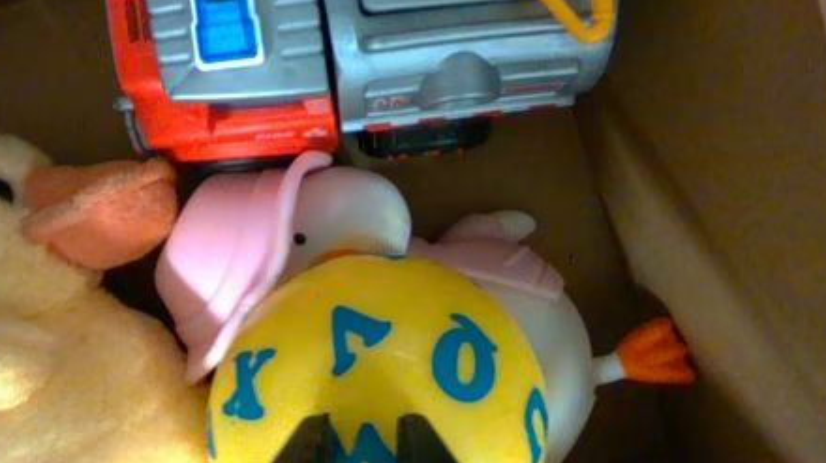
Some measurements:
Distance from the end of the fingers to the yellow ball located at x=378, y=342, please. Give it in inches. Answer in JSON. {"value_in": 0.6}
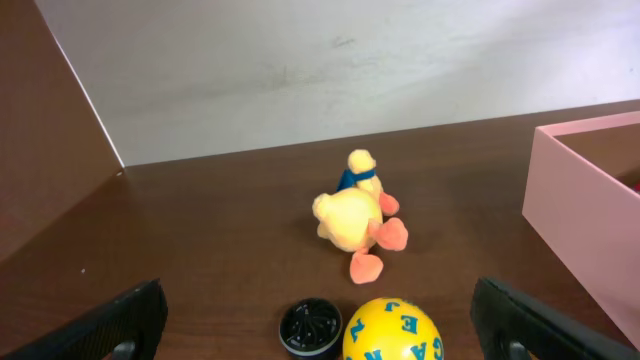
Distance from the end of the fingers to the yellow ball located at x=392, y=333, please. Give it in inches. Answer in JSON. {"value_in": 5.4}
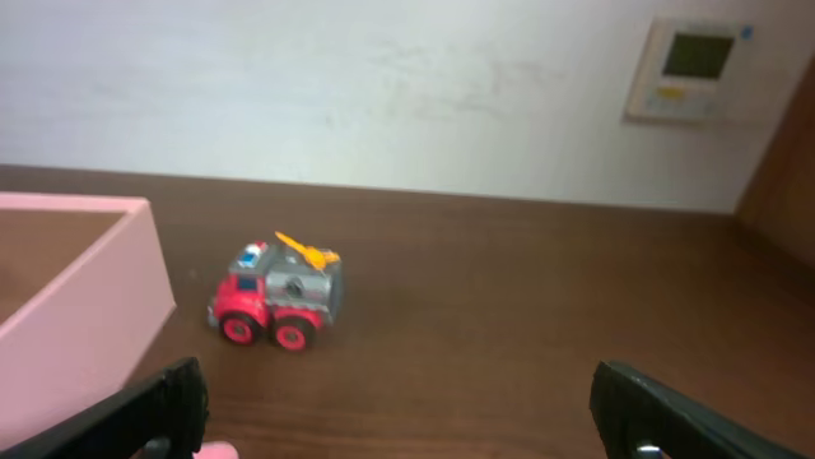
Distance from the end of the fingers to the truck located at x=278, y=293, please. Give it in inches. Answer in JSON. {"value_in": 9.3}
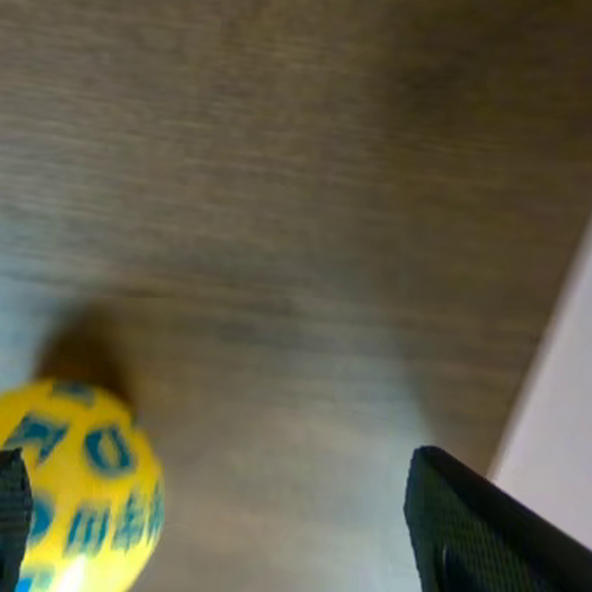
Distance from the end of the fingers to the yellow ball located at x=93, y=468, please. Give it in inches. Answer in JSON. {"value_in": 2.2}
